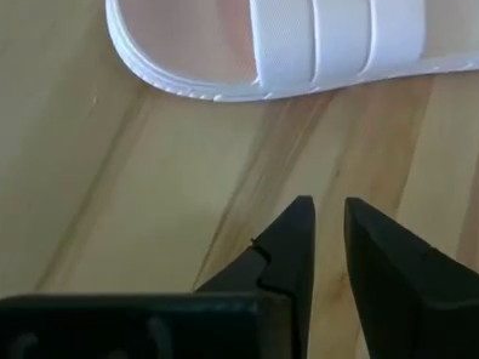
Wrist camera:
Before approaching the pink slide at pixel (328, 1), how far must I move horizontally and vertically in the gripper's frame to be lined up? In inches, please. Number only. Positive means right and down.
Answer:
[0.1, -2.2]
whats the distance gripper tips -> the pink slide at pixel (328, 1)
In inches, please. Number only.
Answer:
3.6
